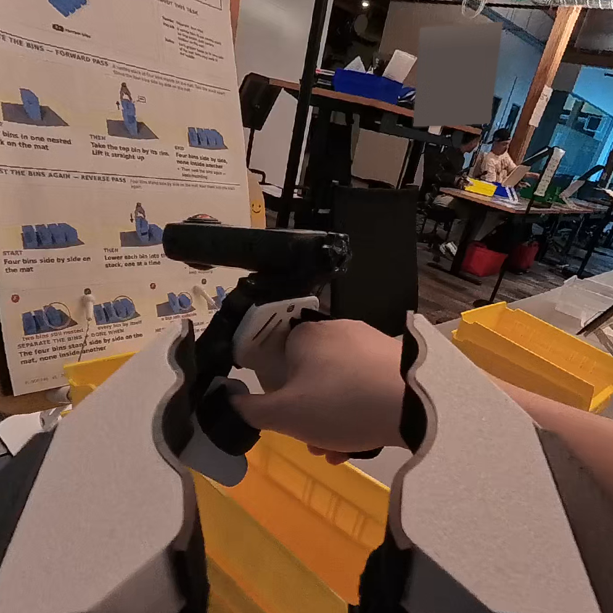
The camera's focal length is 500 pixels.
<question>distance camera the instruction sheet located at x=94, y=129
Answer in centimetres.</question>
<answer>Estimated at 47.0 cm.</answer>
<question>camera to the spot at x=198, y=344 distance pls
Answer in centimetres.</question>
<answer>I'd say 27.6 cm.</answer>
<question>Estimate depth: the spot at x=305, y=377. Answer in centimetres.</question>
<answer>24.9 cm.</answer>
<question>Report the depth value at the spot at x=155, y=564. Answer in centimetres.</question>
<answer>6.4 cm.</answer>
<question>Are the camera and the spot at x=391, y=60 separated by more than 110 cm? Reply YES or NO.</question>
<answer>YES.</answer>
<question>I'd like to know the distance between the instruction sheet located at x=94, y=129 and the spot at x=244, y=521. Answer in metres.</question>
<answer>~0.378 m</answer>
